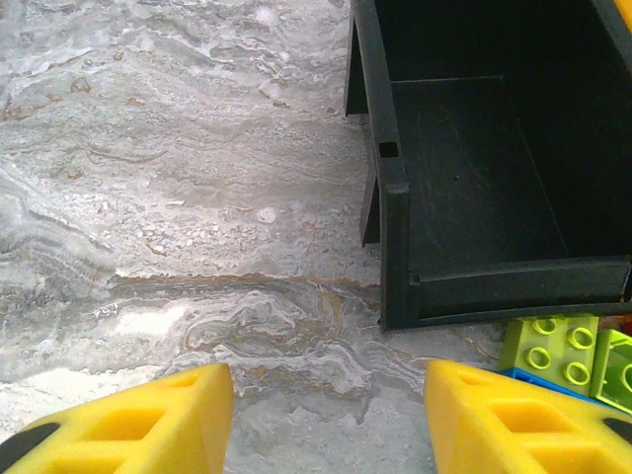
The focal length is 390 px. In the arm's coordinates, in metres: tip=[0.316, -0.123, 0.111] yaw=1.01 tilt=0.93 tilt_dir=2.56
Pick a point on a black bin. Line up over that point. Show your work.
Black bin: at (495, 103)
Spot straight below the gripper: (322, 409)
Offset right in the image ≈ 0.113 m
Offset up in the image ≈ 0.181 m
Image right, in the arm's axes = (cos(yaw), sin(yaw)) = (cos(1.01), sin(1.01)) = (0.532, 0.847)
Image up, in the arm's axes = (-sin(yaw), cos(yaw)) = (-0.847, 0.532)
Move = offset right * image right + offset up * image up = 0.113 * (0.532, 0.847) + 0.181 * (-0.847, 0.532) = (-0.093, 0.192) m
Target = tip + move = (0.316, -0.123) + (-0.093, 0.192) = (0.223, 0.069) m
Length of the move = sqrt((-0.093)^2 + 0.192^2) = 0.213 m
Lined up already (within 0.02 m)? 0.213 >= 0.02, so no
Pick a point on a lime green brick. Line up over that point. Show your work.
Lime green brick: at (551, 348)
Spot straight below the gripper: (322, 409)
Offset right in the image ≈ 0.102 m
Offset up in the image ≈ 0.022 m
Image right, in the arm's axes = (cos(yaw), sin(yaw)) = (cos(1.01), sin(1.01)) = (0.532, 0.847)
Image up, in the arm's axes = (-sin(yaw), cos(yaw)) = (-0.847, 0.532)
Move = offset right * image right + offset up * image up = 0.102 * (0.532, 0.847) + 0.022 * (-0.847, 0.532) = (0.036, 0.098) m
Target = tip + move = (0.316, -0.123) + (0.036, 0.098) = (0.352, -0.025) m
Length of the move = sqrt(0.036^2 + 0.098^2) = 0.104 m
Lined up already (within 0.02 m)? 0.104 >= 0.02, so no
